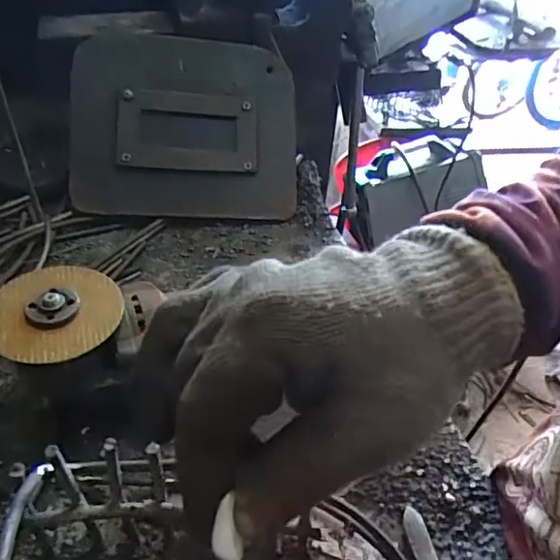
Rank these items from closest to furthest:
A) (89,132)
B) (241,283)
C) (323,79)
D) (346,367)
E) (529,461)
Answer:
(346,367) → (241,283) → (529,461) → (89,132) → (323,79)

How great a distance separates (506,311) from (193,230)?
0.37 meters

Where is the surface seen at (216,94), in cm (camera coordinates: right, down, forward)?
(-6.3, -18.4, 54.7)

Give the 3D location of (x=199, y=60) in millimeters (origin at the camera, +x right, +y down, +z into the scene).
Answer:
(-81, -220, 552)

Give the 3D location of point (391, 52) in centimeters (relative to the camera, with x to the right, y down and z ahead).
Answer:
(23.9, -48.6, 117.7)

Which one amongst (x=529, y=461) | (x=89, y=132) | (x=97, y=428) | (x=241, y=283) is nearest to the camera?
(x=241, y=283)

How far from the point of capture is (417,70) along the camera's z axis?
4.130 ft

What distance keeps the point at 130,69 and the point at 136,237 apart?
163mm

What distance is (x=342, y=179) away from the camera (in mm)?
1551

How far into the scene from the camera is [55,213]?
0.52 m

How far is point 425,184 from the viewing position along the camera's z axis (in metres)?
1.54

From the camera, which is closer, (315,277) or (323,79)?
(315,277)

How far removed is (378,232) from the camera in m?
1.49

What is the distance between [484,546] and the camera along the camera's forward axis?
30.9 centimetres

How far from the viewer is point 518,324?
0.21 metres

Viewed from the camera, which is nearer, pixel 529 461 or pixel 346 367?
pixel 346 367

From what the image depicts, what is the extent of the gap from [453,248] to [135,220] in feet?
1.23

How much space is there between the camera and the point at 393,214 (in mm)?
1507

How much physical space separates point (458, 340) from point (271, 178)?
15.08 inches

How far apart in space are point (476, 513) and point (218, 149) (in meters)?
0.38

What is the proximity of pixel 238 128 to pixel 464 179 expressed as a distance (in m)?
1.17

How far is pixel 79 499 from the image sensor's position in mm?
259
